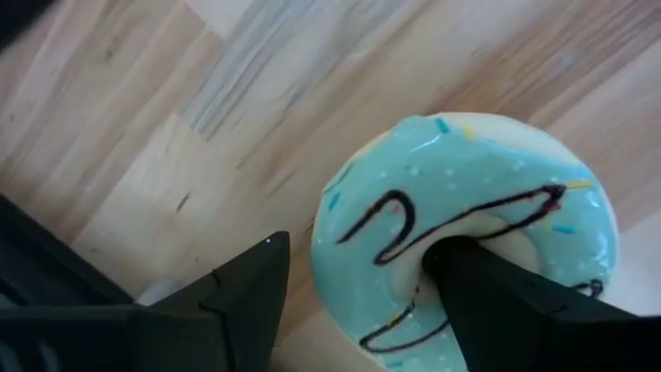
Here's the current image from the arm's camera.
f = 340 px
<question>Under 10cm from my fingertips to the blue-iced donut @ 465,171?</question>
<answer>Yep.</answer>
